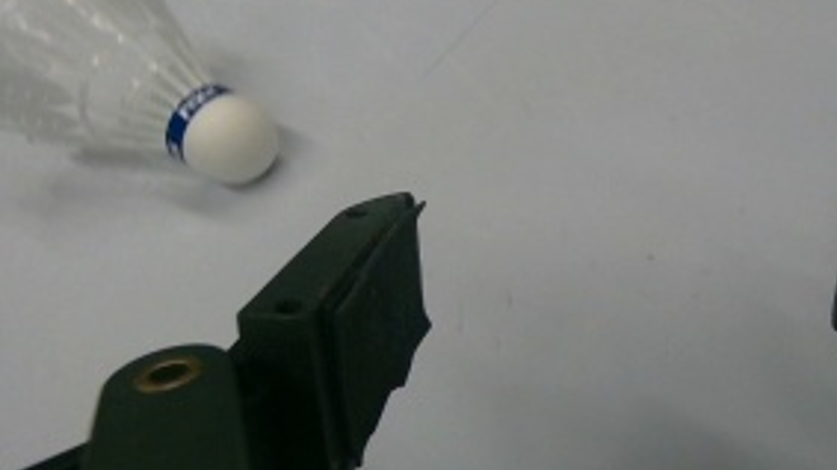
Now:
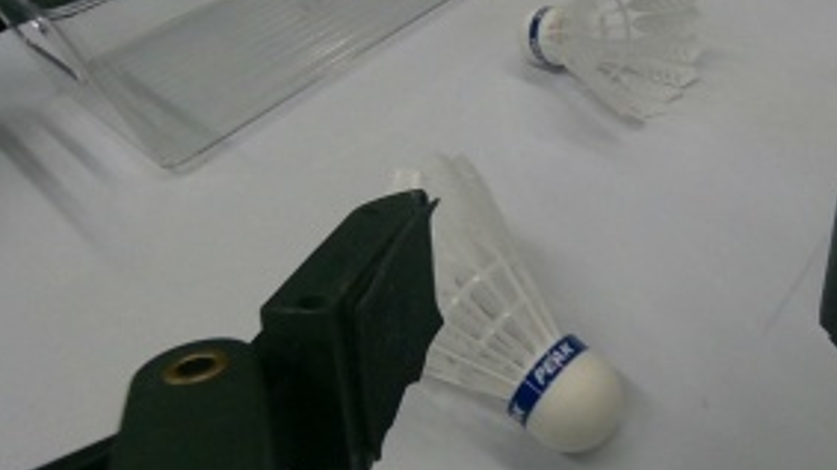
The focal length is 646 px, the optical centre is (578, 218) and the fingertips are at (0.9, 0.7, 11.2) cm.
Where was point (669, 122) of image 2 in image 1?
out of view
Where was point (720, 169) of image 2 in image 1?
out of view
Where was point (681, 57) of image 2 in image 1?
out of view
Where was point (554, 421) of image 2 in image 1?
[206, 153]
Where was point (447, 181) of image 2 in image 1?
out of view
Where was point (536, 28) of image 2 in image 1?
out of view
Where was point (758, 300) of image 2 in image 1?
[421, 61]
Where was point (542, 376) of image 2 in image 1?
[186, 111]
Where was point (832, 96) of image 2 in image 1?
out of view
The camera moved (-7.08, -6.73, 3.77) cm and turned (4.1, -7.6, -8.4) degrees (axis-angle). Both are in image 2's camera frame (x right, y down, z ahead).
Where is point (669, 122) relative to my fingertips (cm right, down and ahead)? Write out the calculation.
In image 1: out of view, so can't triangulate
Depth ≈ 25.8 cm
Right of the camera = (x - centre x) × depth / focal length = (669 - 578) × 25.8 / 646 = 3.6 cm
Down from the camera = (y - centre y) × depth / focal length = (122 - 218) × 25.8 / 646 = -3.8 cm
From the fingertips = (right, down, depth) - fingertips = (3.6, -3.8, 25.8) - (0.9, 0.7, 11.2) = (2.7, -4.5, 14.6) cm
Is that point where the fingertips would close? no
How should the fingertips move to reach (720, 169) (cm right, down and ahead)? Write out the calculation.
In image 1: out of view, so can't triangulate
Depth ≈ 23.4 cm
Right of the camera = (x - centre x) × depth / focal length = (720 - 578) × 23.4 / 646 = 5.1 cm
Down from the camera = (y - centre y) × depth / focal length = (169 - 218) × 23.4 / 646 = -1.8 cm
From the fingertips = (right, down, depth) - fingertips = (5.1, -1.8, 23.4) - (0.9, 0.7, 11.2) = (4.2, -2.5, 12.2) cm
Is that point where the fingertips would close? no
